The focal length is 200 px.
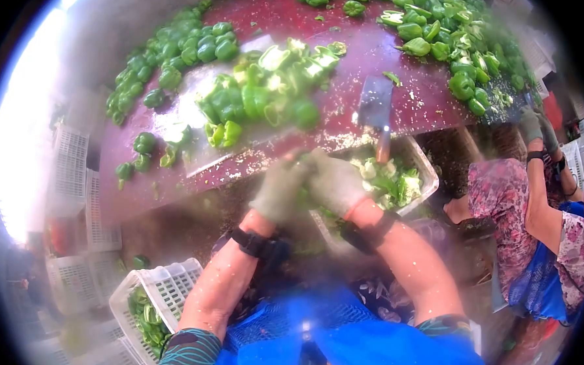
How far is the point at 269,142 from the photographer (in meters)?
0.517

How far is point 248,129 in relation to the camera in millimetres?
533

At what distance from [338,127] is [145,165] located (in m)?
0.628

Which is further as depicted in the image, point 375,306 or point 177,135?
point 177,135

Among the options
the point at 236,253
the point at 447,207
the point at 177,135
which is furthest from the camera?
the point at 447,207

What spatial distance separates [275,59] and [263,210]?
445 mm

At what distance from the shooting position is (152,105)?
0.574 m

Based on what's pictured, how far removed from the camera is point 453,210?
0.573m

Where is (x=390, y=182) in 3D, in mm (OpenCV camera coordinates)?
(257, -4, 486)

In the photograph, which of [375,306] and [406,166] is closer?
[375,306]

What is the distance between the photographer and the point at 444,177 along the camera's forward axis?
656mm

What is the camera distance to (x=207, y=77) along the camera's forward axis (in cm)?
59.3

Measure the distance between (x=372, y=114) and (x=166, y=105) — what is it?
69.9 centimetres

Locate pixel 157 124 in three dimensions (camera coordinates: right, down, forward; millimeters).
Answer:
(-497, -225, 605)

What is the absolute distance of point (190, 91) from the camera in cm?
60.1

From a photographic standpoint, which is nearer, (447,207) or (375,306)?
(375,306)

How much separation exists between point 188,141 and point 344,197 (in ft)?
1.618

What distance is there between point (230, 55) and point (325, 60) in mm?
325

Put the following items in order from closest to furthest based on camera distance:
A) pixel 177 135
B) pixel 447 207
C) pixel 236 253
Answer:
pixel 236 253, pixel 177 135, pixel 447 207

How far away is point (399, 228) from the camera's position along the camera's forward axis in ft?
0.865

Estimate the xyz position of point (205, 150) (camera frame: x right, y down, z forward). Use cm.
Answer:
(-25.2, -9.8, 55.0)

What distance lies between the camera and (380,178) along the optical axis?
1.599ft

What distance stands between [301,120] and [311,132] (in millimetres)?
40
